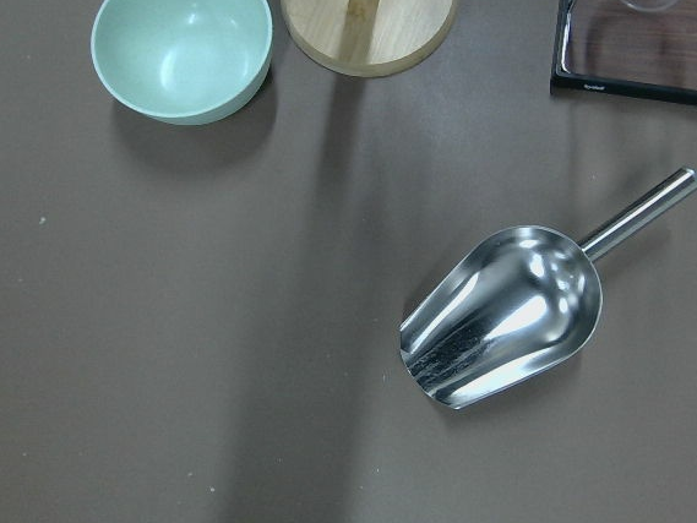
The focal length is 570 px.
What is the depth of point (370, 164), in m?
0.45
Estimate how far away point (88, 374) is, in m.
0.42
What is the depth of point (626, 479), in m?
0.40
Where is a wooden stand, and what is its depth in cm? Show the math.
Location: (369, 10)
Edge pixels: (283, 11), (455, 11)
Span in pixels = 455 - 283 = 172 px
Real span ≈ 14.3 cm
Distance = focal length × real span / span in pixels = 570 × 14.3 / 172 = 47.4 cm
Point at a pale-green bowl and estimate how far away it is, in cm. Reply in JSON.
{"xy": [180, 43], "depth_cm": 46.9}
